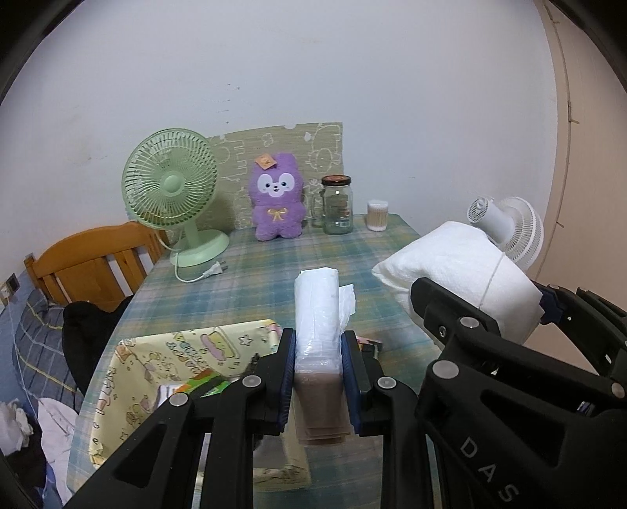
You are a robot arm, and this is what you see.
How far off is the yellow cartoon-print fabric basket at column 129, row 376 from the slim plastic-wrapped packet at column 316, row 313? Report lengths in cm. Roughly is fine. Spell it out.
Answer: twenty-five centimetres
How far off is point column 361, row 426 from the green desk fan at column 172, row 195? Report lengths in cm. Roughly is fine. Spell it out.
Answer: forty-nine centimetres
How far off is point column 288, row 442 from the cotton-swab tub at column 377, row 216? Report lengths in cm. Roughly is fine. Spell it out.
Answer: fifty-six centimetres
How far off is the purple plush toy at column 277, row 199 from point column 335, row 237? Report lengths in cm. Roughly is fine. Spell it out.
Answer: seventeen centimetres
